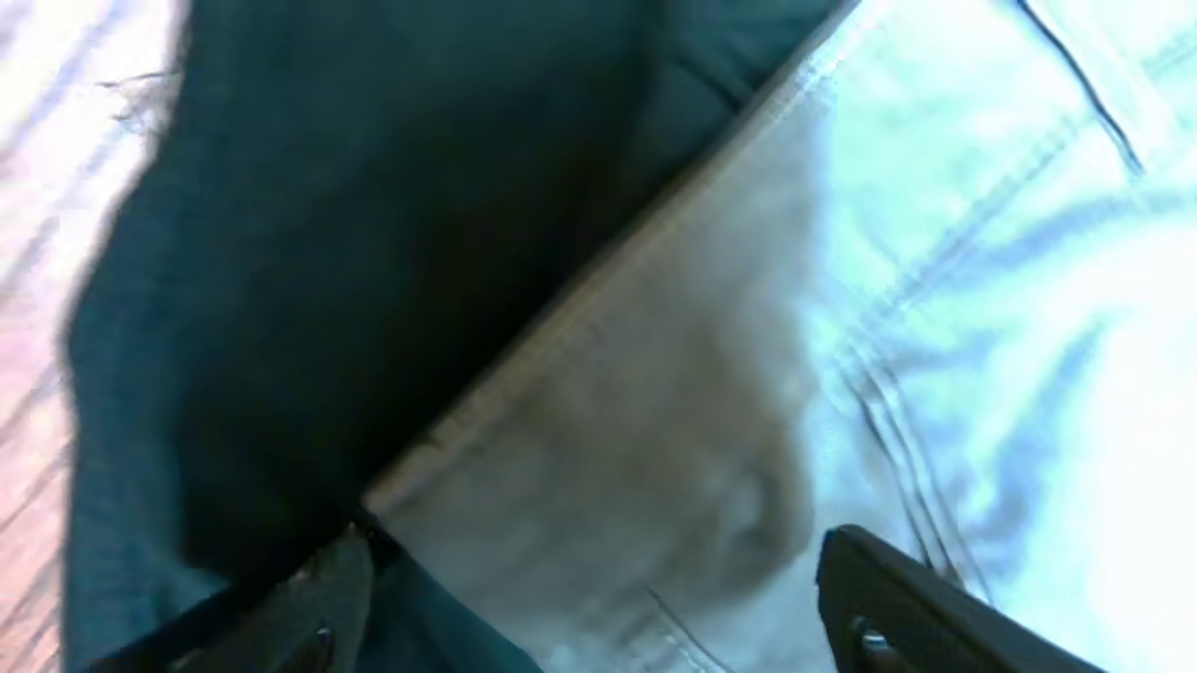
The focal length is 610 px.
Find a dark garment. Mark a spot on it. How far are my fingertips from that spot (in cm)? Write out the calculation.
Where the fingertips would meet: pixel (591, 556), depth: about 9.5 cm
Dark garment: pixel (418, 148), depth: about 9.4 cm
Ahead = object depth - fingertip depth = 9.4 - 9.5 = -0.1 cm
Right of the fingertips: about -2.7 cm
Down from the fingertips: about -6.4 cm
Straight-line distance = sqrt(ahead^2 + right^2 + down^2) = sqrt((-0.1)^2 + (-2.7)^2 + (-6.4)^2) = 6.9 cm
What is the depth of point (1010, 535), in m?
0.112
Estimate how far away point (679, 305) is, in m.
0.098
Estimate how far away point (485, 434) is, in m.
0.095
